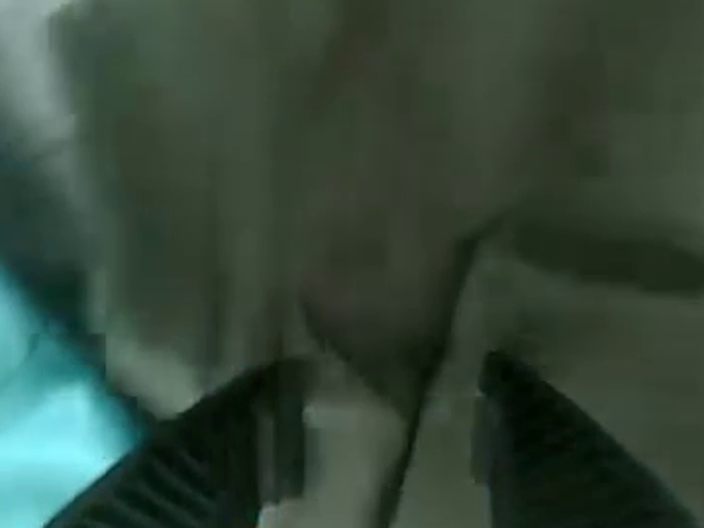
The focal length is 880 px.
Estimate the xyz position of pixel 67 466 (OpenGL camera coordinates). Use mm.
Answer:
(-42, -30, -132)

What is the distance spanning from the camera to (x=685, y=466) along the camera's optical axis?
0.145 m

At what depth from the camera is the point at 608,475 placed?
0.335ft

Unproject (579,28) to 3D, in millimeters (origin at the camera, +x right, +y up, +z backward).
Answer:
(33, 34, -127)

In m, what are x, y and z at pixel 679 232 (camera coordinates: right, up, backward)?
(0.050, 0.005, -0.135)

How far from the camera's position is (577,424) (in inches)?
4.42

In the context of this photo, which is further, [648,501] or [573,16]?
[573,16]

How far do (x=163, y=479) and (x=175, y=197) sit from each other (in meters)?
0.046

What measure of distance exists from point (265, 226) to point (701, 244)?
6.6 cm

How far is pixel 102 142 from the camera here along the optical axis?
0.438 ft

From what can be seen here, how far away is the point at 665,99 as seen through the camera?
0.424 ft

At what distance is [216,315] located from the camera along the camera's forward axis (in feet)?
0.448

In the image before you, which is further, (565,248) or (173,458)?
(565,248)

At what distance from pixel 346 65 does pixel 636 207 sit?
0.049 meters

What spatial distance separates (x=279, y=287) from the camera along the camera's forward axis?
0.136 metres

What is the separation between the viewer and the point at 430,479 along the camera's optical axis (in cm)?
14.8

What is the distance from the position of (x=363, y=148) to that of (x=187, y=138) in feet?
0.086

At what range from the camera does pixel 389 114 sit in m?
0.129

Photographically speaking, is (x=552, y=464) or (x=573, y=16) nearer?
(x=552, y=464)

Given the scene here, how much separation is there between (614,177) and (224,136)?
2.31 inches
